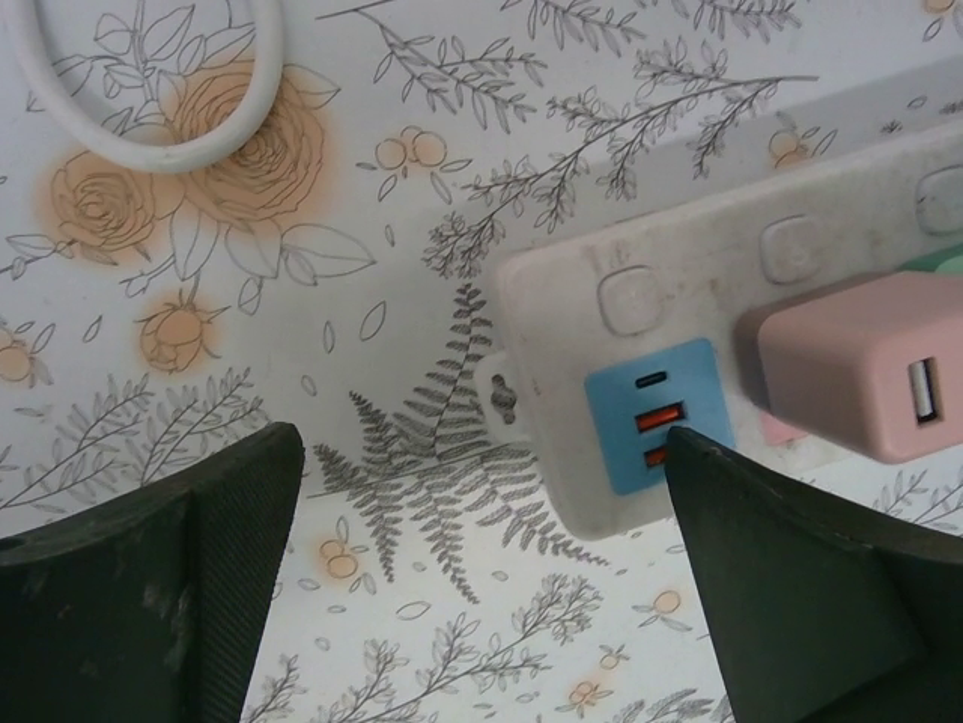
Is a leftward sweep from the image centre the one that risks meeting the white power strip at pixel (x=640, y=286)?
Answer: no
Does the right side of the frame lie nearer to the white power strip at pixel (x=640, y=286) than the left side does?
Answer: yes
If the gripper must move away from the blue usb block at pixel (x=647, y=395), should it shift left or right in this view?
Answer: left
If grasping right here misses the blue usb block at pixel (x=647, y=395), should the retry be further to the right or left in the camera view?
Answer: right
